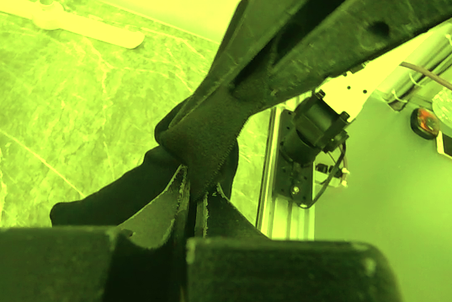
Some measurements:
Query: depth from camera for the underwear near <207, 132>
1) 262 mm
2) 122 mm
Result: 2
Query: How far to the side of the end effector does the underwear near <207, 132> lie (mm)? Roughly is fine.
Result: right: 4 mm
